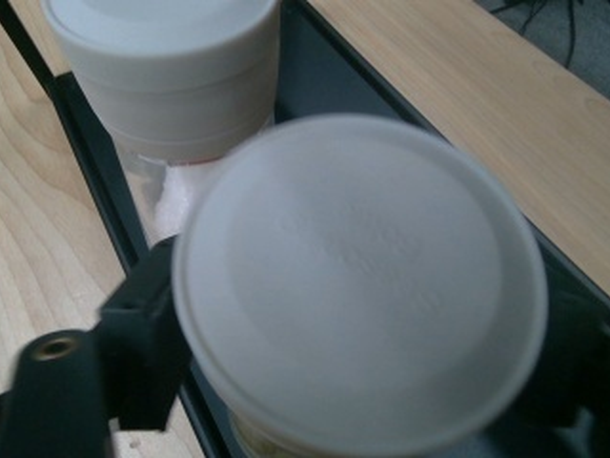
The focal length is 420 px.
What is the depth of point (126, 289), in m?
0.076
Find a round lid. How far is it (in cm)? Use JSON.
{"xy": [142, 44], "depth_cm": 8.7}
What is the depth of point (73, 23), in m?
0.090
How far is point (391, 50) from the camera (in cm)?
32.1
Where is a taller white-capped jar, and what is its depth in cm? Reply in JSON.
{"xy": [172, 60], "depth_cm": 8.8}
